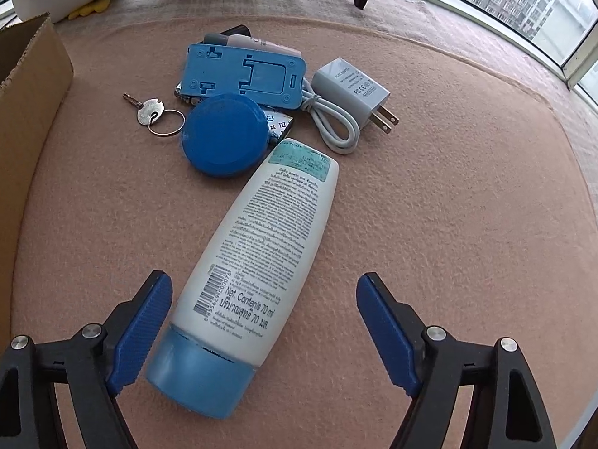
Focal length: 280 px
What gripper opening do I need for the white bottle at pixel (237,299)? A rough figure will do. about 0.05 m
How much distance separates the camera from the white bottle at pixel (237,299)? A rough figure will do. about 0.11 m
